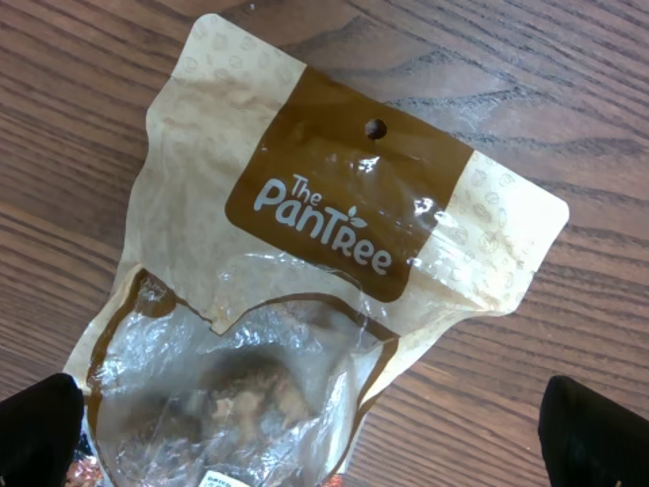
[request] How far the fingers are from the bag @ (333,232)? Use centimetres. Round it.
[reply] 7 centimeters
